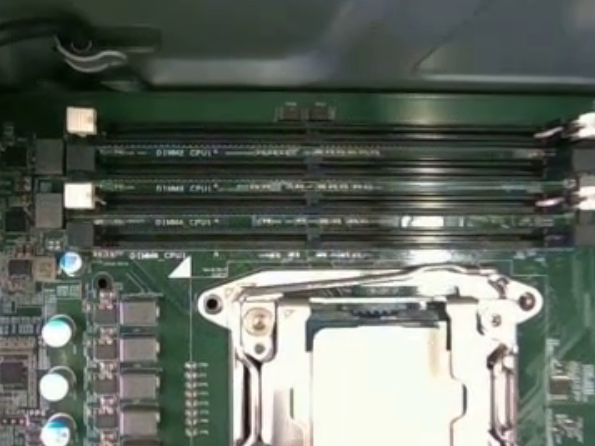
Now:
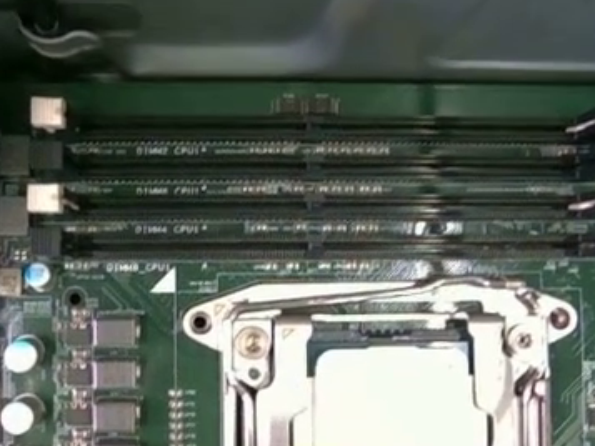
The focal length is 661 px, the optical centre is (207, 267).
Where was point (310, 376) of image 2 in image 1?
[308, 351]
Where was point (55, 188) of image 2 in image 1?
[89, 187]
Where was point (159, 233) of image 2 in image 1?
[176, 226]
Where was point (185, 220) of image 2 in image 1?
[199, 214]
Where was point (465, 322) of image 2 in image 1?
[444, 304]
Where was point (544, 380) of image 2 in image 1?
[512, 355]
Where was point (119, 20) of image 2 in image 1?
[142, 39]
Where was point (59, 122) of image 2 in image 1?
[91, 129]
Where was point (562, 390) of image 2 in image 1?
[528, 364]
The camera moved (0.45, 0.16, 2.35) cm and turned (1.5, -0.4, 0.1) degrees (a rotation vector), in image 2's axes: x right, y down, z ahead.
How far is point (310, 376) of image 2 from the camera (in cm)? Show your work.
Same point in image 1: (308, 351)
Lens distortion: small
Corrected for the turn = (308, 351) rotated by (-1.5, 0.4, -0.1) degrees = (313, 369)
Disparity in y = 369 − 376 = -7 px, too small to triangulate
Estimated depth ≈ 16.4 cm
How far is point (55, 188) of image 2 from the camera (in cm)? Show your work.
Same point in image 1: (89, 187)
Lens distortion: small
Corrected for the turn = (89, 187) rotated by (-1.5, 0.4, -0.1) degrees = (94, 205)
Disparity in x = 94 − 55 = 39 px
Pixels from centre = 94 − 207 = -113 px
Depth = (focal length × move right − pixels from centre × move ahead) / disparity = (661 × 0.45 − (-113) × 2.35) / 39 = (297.45 − (-265.55)) / 39 = 563 / 39 = 14.4 cm
